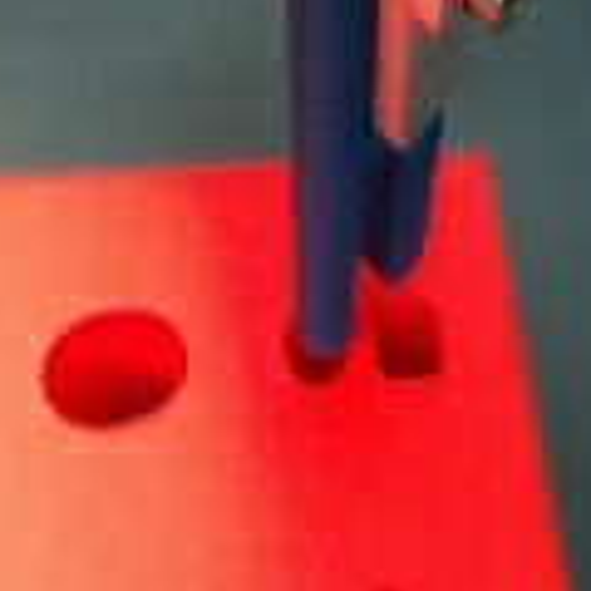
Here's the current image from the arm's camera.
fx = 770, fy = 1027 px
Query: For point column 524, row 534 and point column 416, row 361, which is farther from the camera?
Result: point column 416, row 361
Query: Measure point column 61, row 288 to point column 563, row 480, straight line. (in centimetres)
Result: roughly 15.8cm
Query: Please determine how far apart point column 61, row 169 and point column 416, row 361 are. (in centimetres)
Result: roughly 14.9cm
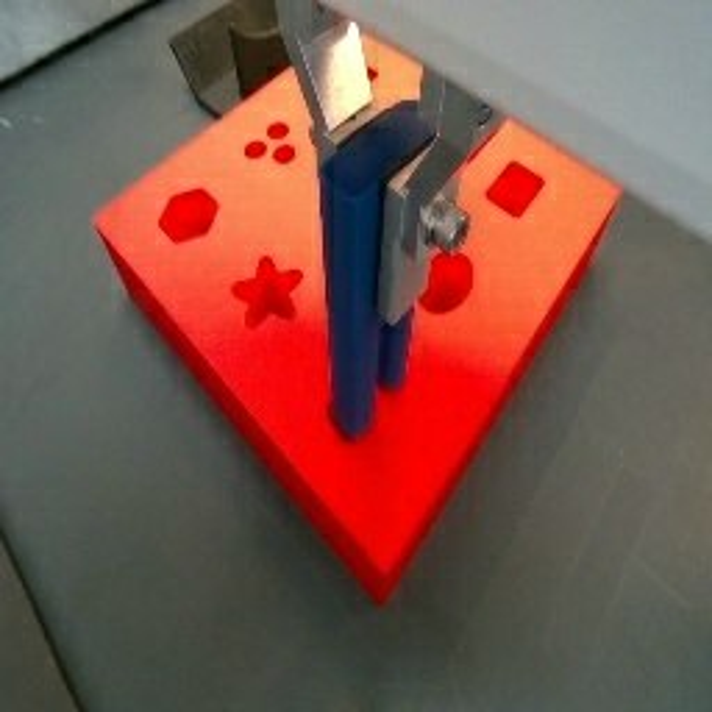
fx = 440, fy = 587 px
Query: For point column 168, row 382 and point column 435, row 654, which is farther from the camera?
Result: point column 168, row 382
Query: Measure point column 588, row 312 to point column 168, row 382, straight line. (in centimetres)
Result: roughly 26.9cm
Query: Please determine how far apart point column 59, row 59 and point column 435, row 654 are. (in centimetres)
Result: roughly 51.8cm
